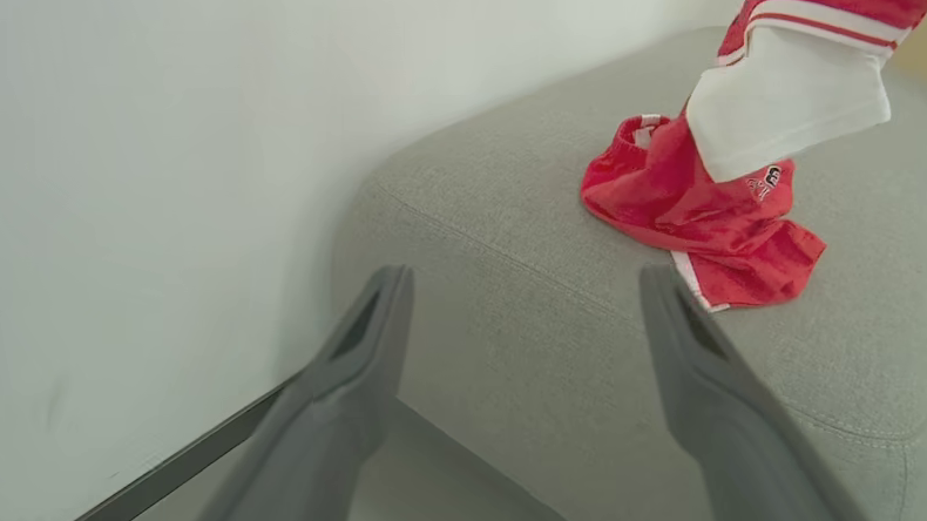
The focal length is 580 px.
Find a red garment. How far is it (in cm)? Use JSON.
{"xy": [744, 254], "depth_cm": 43.6}
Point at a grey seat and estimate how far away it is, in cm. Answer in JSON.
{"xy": [530, 371], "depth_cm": 46.7}
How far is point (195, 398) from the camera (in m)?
0.572
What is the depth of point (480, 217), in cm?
50.0
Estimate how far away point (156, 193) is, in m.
0.453
